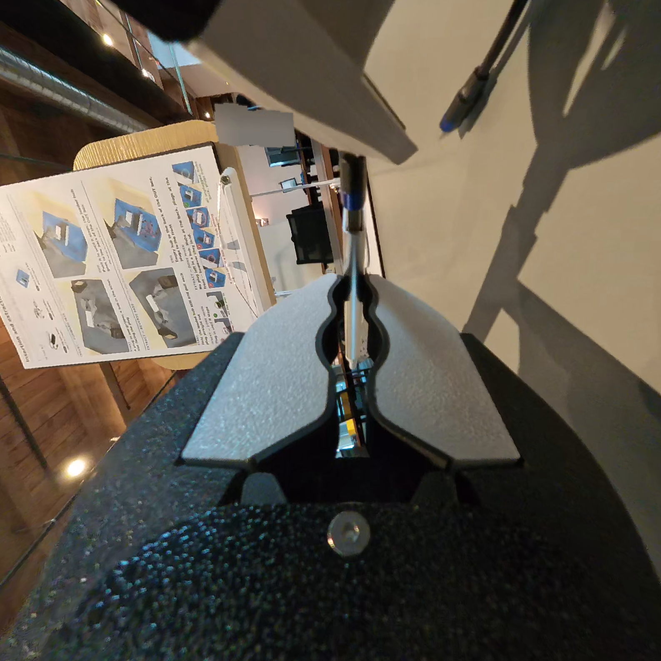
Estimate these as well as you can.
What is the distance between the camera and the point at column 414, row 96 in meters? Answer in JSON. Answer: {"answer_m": 0.174}
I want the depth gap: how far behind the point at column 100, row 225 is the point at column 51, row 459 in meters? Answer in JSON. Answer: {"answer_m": 2.744}
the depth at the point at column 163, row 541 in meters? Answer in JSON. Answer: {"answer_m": 0.052}
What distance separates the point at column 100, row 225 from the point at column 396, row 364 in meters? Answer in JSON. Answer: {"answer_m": 0.555}
